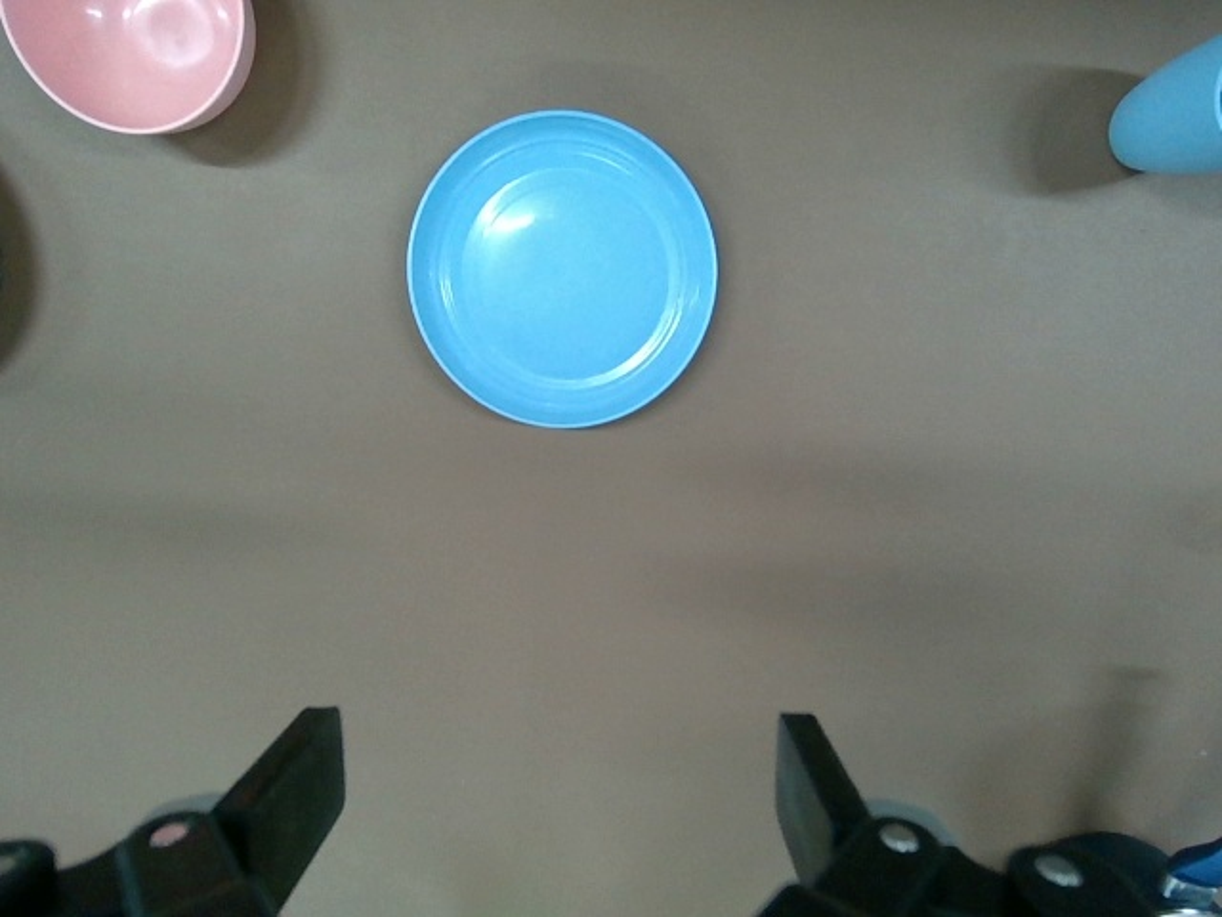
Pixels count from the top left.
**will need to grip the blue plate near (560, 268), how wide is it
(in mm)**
200

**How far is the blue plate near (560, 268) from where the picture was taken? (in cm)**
48.9

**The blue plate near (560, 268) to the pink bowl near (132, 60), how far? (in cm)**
29.4

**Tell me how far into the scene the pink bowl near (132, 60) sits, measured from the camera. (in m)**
0.457

